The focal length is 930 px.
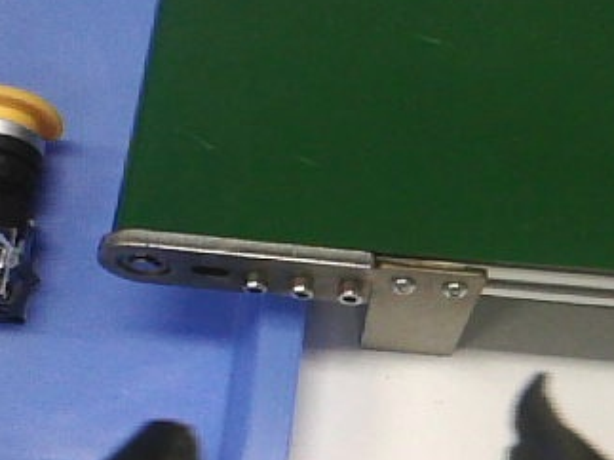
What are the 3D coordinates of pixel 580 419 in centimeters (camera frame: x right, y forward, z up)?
(9.6, 32.1, -6.6)

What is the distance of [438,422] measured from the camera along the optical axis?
32.0 cm

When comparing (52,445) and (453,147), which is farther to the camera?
(52,445)

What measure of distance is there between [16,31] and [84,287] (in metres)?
0.118

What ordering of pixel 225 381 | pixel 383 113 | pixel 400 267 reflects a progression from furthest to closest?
pixel 225 381
pixel 383 113
pixel 400 267

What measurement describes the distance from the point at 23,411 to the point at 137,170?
0.312 ft

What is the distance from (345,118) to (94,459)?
139mm

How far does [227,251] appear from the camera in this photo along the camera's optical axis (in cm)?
27.2

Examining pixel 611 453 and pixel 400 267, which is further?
pixel 611 453

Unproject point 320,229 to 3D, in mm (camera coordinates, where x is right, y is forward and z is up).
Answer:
(4, 276, 0)

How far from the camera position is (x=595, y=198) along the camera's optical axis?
0.924ft

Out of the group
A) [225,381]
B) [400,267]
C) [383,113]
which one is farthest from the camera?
[225,381]

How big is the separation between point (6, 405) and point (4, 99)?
105 mm

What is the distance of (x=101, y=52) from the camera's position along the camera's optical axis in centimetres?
38.3

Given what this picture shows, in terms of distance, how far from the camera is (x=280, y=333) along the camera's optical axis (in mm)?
306

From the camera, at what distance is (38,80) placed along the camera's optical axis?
0.376 metres

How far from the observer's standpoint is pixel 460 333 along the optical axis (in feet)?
1.018

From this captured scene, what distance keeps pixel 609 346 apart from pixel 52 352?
198 mm

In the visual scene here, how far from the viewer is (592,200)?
0.281m

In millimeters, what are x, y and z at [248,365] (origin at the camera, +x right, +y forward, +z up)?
(-20, 309, -45)

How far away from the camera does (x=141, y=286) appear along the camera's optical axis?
1.109 ft

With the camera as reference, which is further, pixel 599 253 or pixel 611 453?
pixel 611 453
